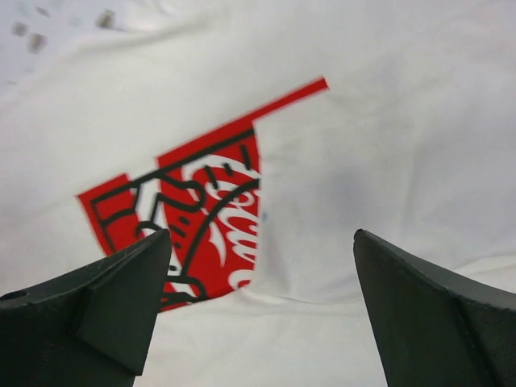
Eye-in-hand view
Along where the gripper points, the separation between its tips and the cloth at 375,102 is 4 in.
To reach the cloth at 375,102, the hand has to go right.
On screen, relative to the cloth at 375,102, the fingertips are lower.
